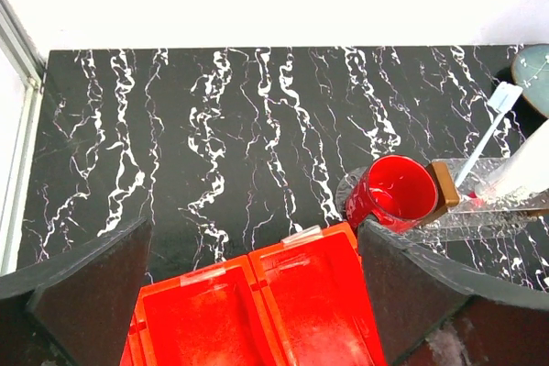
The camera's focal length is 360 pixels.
How far is the toothbrush at 507,94 from my fingertips, in millimeters?
Answer:
Approximately 362 mm.
Relative to the gripper, how far over to the left or right is the red cup at 395,190, in millimeters?
Answer:
187 mm right.
gripper pushed 500 mm where it points... still short of the red cup at 395,190?
Answer:
No.
